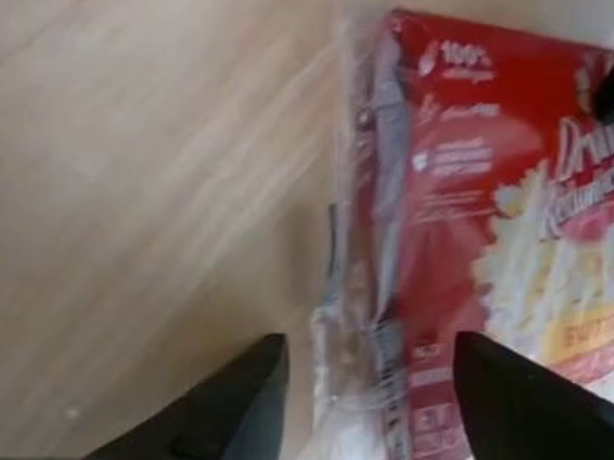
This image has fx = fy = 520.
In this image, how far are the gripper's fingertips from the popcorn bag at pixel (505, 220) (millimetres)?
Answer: 54 mm
